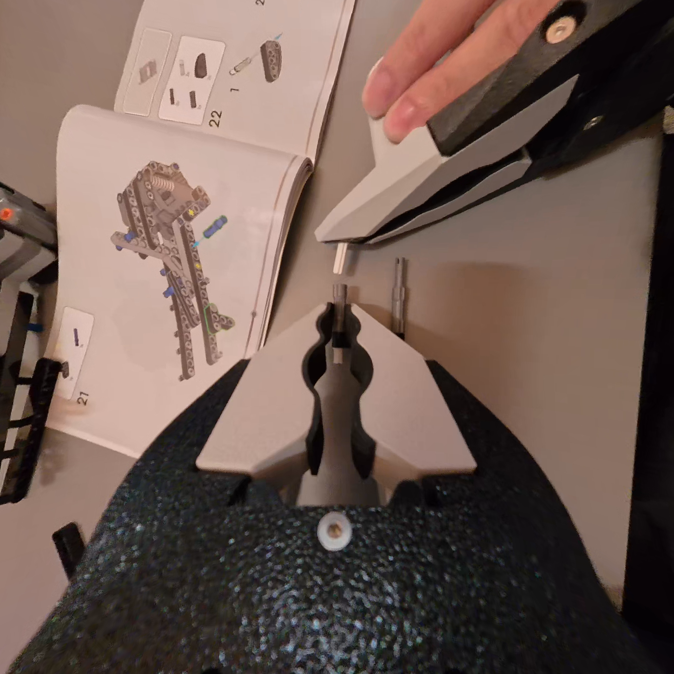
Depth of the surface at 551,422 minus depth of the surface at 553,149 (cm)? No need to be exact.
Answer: Approximately 3 centimetres.
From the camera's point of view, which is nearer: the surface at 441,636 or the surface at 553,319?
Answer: The surface at 441,636 sits closer.
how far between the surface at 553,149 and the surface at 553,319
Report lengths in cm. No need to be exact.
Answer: Best guess: 8 centimetres.
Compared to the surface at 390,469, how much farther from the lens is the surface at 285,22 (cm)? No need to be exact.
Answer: About 10 centimetres.
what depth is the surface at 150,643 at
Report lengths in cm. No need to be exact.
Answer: The camera is 4 centimetres from the surface at 150,643.
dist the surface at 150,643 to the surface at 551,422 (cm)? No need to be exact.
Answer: It comes to 18 centimetres.
